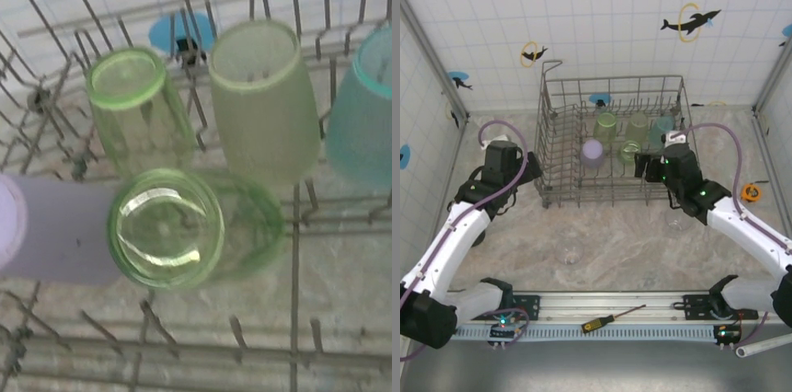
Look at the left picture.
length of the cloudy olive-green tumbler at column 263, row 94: 129 mm.
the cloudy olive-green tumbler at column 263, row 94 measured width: 67 mm.
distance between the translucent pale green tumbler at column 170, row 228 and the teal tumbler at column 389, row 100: 145 mm.
